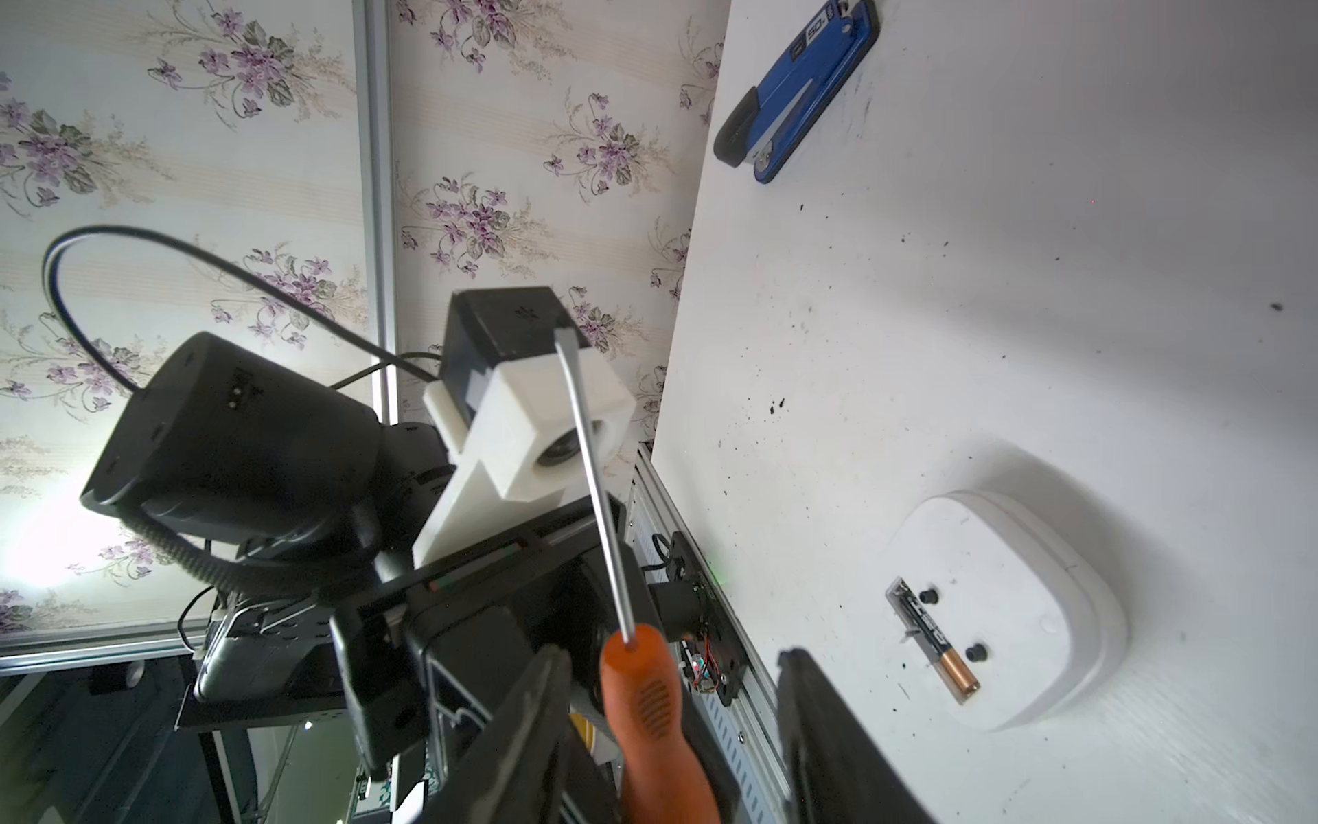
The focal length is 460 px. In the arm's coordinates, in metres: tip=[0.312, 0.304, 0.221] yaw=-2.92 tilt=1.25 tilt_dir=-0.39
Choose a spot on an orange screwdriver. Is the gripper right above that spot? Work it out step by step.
Orange screwdriver: at (651, 715)
Where the gripper would land: (1195, 580)
Offset right in the picture: about -0.012 m
Offset up in the picture: about -0.014 m
Picture right, in the arm's axes = (cos(yaw), sin(yaw)) = (cos(-2.92), sin(-2.92)) = (-0.976, -0.220)
Picture up, in the arm's axes = (-sin(yaw), cos(yaw)) = (0.220, -0.976)
Move = offset right * picture right + offset up * picture up = -0.012 * (-0.976, -0.220) + (-0.014) * (0.220, -0.976) = (0.009, 0.016) m
Goal = tip + move = (0.312, 0.304) + (0.009, 0.016) = (0.321, 0.320) m
Length of the move = sqrt(0.009^2 + 0.016^2) = 0.018 m
Lined up (within 0.02 m)? 0.018 < 0.02, so yes
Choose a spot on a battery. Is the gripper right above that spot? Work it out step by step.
Battery: at (935, 642)
Where the gripper would land: (1195, 580)
Offset right in the picture: about -0.083 m
Offset up in the picture: about -0.043 m
Picture right, in the arm's axes = (cos(yaw), sin(yaw)) = (cos(-2.92), sin(-2.92)) = (-0.976, -0.220)
Picture up, in the arm's axes = (-sin(yaw), cos(yaw)) = (0.220, -0.976)
Move = offset right * picture right + offset up * picture up = -0.083 * (-0.976, -0.220) + (-0.043) * (0.220, -0.976) = (0.072, 0.060) m
Goal = tip + move = (0.312, 0.304) + (0.072, 0.060) = (0.384, 0.364) m
Length of the move = sqrt(0.072^2 + 0.060^2) = 0.094 m
Lined up (within 0.02 m)? 0.094 >= 0.02, so no
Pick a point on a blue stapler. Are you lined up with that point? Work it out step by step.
Blue stapler: at (800, 84)
Where the gripper would land: (1195, 580)
Offset right in the picture: about -0.180 m
Offset up in the picture: about 0.321 m
Picture right, in the arm's axes = (cos(yaw), sin(yaw)) = (cos(-2.92), sin(-2.92)) = (-0.976, -0.220)
Picture up, in the arm's axes = (-sin(yaw), cos(yaw)) = (0.220, -0.976)
Move = offset right * picture right + offset up * picture up = -0.180 * (-0.976, -0.220) + 0.321 * (0.220, -0.976) = (0.246, -0.274) m
Goal = tip + move = (0.312, 0.304) + (0.246, -0.274) = (0.558, 0.030) m
Length of the move = sqrt(0.246^2 + (-0.274)^2) = 0.368 m
Lined up (within 0.02 m)? 0.368 >= 0.02, so no
